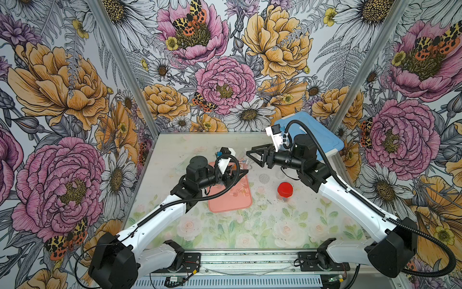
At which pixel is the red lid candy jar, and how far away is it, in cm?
(285, 189), 87.4 cm
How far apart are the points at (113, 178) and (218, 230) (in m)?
0.543
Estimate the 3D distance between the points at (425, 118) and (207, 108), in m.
0.993
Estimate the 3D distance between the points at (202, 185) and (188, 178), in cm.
6.0
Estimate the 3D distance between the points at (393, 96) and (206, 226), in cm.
100.7
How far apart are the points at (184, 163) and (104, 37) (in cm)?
68.5
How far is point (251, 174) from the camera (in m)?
1.029
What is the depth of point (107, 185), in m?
0.804
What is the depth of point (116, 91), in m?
0.874
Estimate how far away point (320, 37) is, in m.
0.841
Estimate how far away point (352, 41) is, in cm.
84.9
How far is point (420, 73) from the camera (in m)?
0.669
